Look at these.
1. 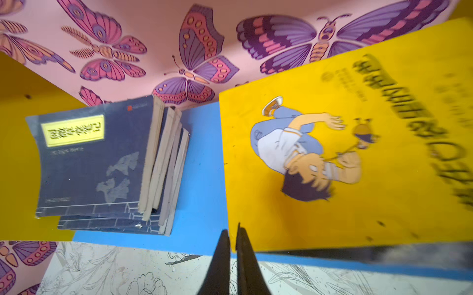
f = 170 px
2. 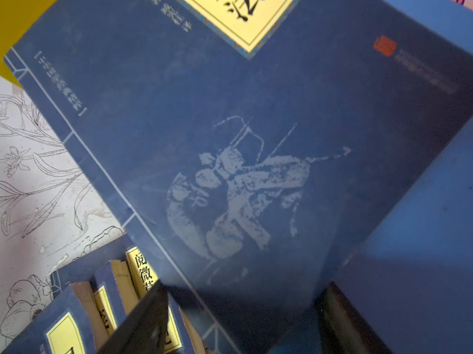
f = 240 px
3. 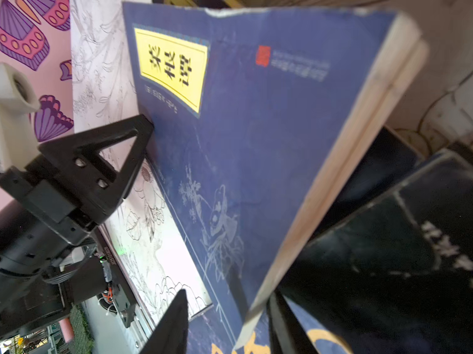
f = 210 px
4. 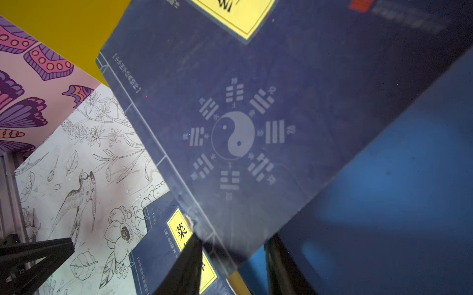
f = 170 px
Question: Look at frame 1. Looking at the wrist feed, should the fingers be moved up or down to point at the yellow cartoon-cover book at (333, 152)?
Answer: Up.

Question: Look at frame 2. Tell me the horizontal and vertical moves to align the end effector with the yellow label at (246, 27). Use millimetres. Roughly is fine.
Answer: Right by 4 mm; up by 88 mm.

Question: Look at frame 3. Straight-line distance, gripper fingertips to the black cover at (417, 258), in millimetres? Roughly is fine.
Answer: 73 mm.

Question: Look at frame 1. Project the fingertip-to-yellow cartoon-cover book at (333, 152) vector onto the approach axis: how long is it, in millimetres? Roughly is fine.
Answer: 52 mm.

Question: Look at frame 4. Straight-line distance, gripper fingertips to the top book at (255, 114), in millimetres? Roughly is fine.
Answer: 66 mm.

